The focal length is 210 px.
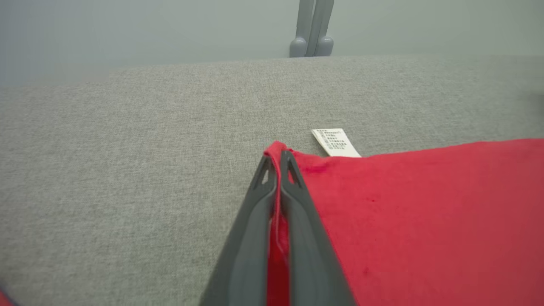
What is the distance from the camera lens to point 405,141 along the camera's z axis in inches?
5.97

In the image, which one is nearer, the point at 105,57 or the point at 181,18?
the point at 181,18

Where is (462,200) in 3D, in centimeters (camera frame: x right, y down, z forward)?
(11.8, 3.4, 12.4)

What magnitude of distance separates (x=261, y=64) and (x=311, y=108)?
7.9cm

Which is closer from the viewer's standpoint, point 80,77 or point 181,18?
point 80,77

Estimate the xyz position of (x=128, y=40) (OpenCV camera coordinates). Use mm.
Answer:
(-310, -231, 441)

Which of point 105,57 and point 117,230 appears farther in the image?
point 105,57

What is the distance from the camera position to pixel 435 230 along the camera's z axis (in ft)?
0.373

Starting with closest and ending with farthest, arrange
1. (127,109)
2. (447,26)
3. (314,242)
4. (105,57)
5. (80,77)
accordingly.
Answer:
(314,242) → (127,109) → (80,77) → (105,57) → (447,26)

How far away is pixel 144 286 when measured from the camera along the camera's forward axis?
9.8 centimetres

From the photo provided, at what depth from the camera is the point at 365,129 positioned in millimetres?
157

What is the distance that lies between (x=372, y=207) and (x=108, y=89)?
0.778ft

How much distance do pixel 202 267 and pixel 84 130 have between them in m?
0.142

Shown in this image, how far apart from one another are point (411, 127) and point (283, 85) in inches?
4.34

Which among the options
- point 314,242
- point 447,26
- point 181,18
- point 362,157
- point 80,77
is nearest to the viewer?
point 314,242

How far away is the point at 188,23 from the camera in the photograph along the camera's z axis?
1.417 feet

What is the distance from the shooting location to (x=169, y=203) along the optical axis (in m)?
0.121

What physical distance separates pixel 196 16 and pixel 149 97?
0.339 metres

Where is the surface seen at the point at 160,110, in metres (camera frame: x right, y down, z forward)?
(-0.090, -0.029, 0.167)

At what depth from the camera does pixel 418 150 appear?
5.80 inches

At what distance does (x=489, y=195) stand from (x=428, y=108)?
3.19 inches

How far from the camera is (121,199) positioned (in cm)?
12.3

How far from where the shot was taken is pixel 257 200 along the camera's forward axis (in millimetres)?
75
